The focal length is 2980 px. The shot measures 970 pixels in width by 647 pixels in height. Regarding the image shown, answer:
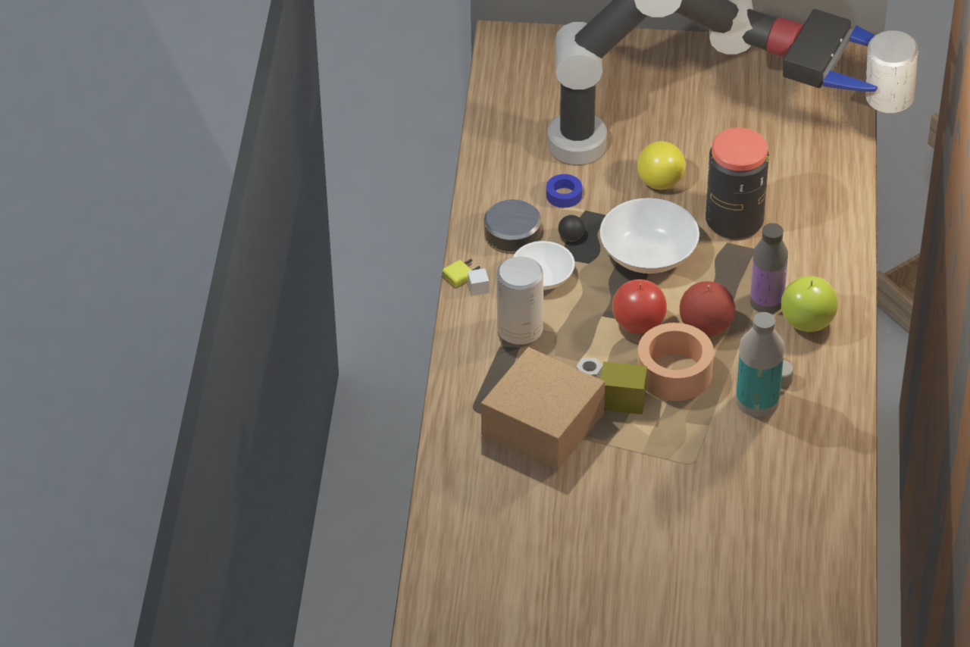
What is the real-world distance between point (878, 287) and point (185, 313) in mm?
1291

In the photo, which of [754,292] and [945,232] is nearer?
[754,292]

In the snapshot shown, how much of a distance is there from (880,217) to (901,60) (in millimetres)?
1344

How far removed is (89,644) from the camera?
16.514 ft

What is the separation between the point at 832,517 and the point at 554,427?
0.398 m

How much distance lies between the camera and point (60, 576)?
16.844 ft

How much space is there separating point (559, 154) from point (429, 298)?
1.087 m

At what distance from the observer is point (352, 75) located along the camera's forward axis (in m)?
6.017

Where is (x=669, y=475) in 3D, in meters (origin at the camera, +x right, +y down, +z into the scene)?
(0.255, 0.210, 4.117)

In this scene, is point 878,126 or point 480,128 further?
point 878,126

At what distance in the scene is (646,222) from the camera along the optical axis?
14.560 feet

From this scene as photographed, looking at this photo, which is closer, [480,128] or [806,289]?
[806,289]

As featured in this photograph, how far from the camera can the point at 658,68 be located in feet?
15.409

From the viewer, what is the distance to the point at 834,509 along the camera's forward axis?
160.30 inches

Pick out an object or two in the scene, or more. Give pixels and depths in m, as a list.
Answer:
- nut [590,365]: 4.249 m
- bowl [649,235]: 4.433 m

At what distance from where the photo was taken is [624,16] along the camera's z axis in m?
4.354

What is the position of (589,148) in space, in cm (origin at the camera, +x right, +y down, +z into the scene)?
(15.8, -26.6, 452.4)

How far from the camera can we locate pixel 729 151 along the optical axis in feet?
14.243
